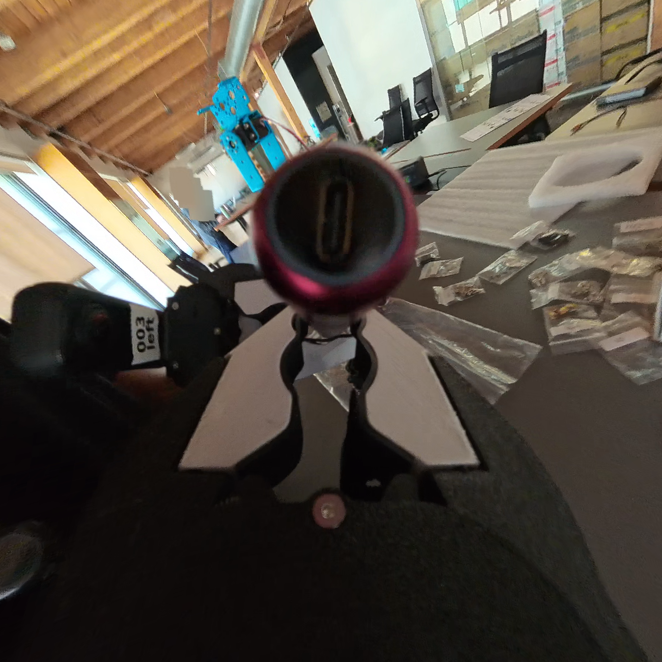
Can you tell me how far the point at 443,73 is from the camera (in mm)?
4331

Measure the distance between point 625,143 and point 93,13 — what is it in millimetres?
5151

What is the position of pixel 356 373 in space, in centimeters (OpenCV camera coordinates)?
(2.9, 4.8, 32.1)

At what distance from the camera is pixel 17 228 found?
2541 mm

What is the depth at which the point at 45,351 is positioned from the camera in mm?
127

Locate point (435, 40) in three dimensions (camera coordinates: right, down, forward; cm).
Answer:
(153.0, -424.5, 410.3)

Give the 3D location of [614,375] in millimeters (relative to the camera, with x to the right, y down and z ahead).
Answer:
(226, 36, 225)

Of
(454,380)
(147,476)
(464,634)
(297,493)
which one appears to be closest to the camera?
(464,634)

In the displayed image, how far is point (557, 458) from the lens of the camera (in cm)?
20.8

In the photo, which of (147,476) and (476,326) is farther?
(476,326)

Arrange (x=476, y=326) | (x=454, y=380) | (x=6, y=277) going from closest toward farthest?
(x=454, y=380) → (x=476, y=326) → (x=6, y=277)

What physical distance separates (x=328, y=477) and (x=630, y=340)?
0.963 feet

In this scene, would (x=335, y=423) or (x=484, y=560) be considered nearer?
(x=484, y=560)

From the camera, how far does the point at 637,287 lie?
0.842ft

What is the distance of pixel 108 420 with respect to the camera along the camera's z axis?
0.278 m

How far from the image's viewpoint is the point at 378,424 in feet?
0.236

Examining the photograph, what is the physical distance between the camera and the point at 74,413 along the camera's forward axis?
0.841 feet

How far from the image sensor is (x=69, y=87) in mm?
3581

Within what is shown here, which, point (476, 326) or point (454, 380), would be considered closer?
point (454, 380)

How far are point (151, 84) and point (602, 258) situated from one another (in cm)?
672.9

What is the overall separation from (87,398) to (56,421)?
3.3cm

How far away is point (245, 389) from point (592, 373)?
286 millimetres

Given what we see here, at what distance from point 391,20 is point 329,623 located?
660.3 cm
